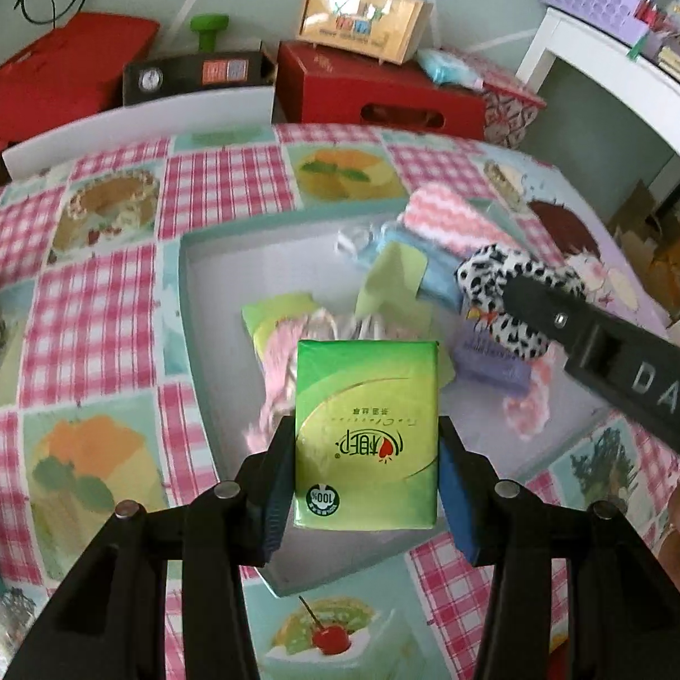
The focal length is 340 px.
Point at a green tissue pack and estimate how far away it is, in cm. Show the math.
Location: (365, 398)
Edge pixels: (296, 435), (436, 435)
Apparent span = 436 - 296 = 140 px
True span ≈ 4.3 cm
Distance from the camera = focal length · true span / apparent span = 340 · 4.3 / 140 = 10.4 cm
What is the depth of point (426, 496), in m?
0.098
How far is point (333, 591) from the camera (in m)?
0.157
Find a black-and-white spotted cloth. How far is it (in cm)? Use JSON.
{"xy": [483, 277], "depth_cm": 15.1}
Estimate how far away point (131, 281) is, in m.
0.221
